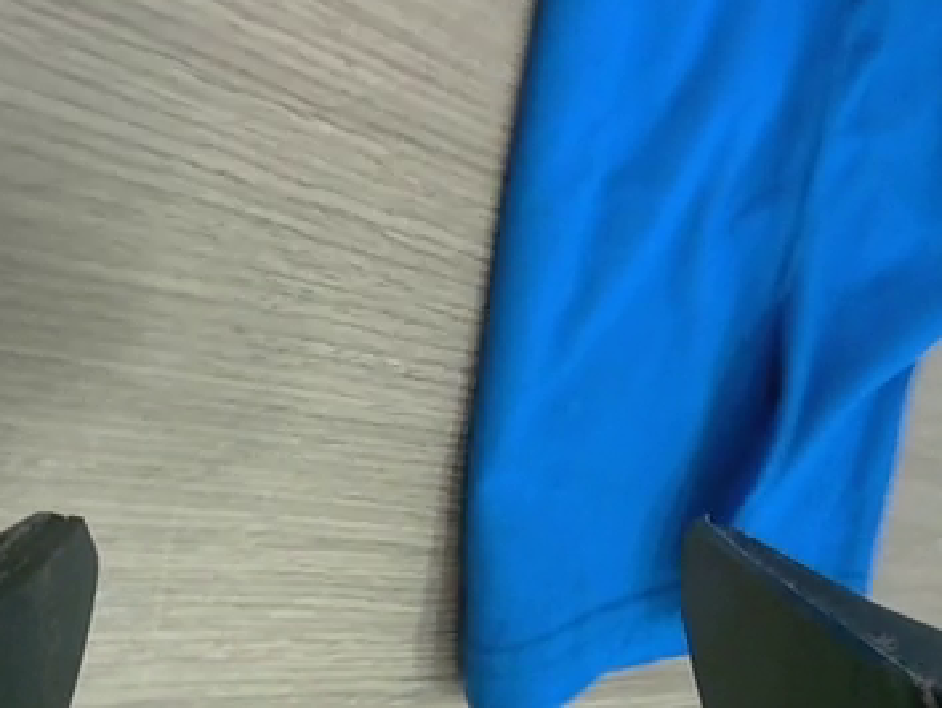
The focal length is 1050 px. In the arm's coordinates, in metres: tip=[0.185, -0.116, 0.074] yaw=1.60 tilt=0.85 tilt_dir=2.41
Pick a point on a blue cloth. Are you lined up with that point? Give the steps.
Blue cloth: pixel (781, 49)
Spot straight below the gripper: (165, 428)
Gap right in the image: about 0.180 m
Gap up in the image: about 0.074 m
Image right, in the arm's axes = (cos(yaw), sin(yaw)) = (cos(1.60), sin(1.60)) = (-0.029, 1.000)
Image up, in the arm's axes = (-sin(yaw), cos(yaw)) = (-1.000, -0.029)
Move = gap right * image right + gap up * image up = 0.180 * (-0.029, 1.000) + 0.074 * (-1.000, -0.029) = (-0.079, 0.178) m
New position = tip + move = (0.185, -0.116) + (-0.079, 0.178) = (0.106, 0.062) m
Distance to move = sqrt((-0.079)^2 + 0.178^2) = 0.195 m
Lined up (within 0.02 m)? 0.195 >= 0.02, so no
